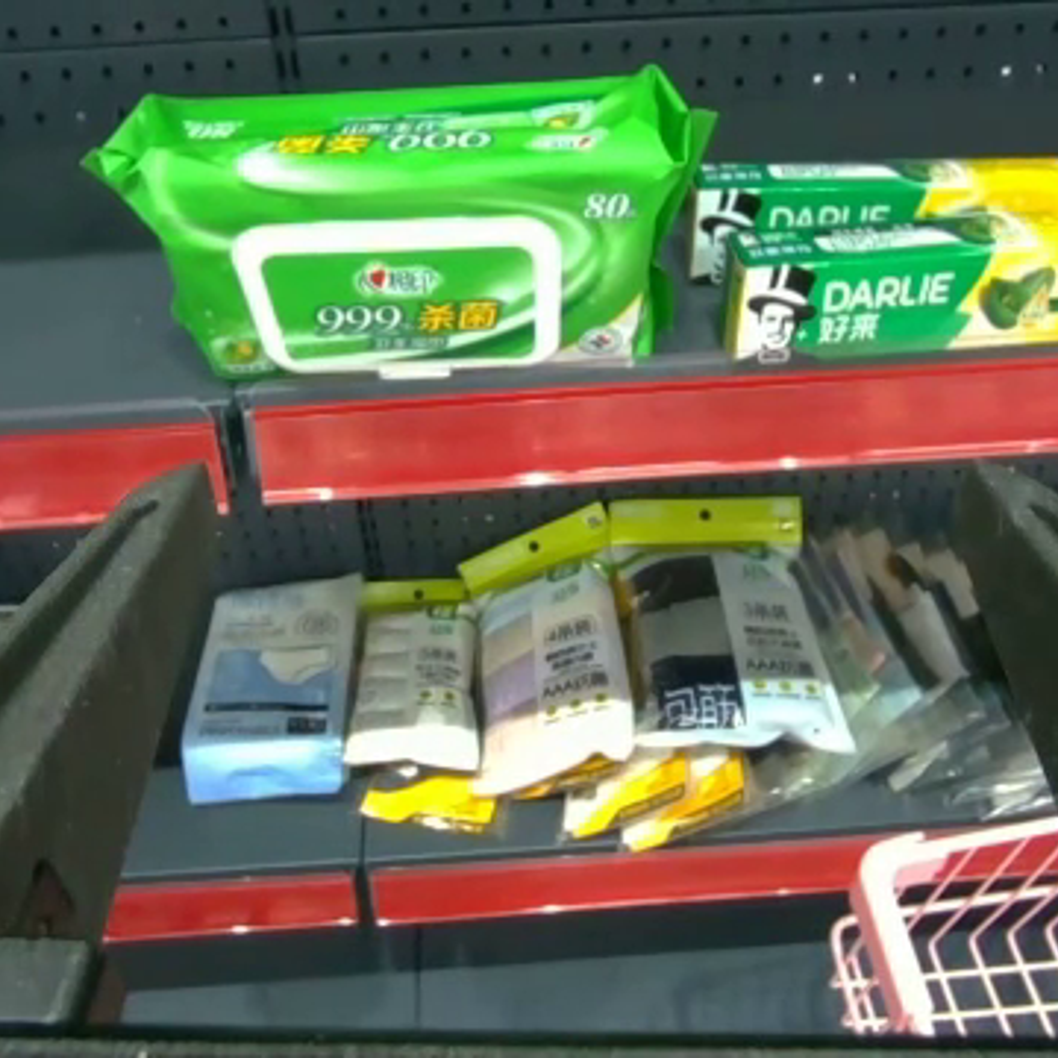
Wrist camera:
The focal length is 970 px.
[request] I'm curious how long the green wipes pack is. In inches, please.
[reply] 7.1 in
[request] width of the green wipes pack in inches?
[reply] 4.1 in
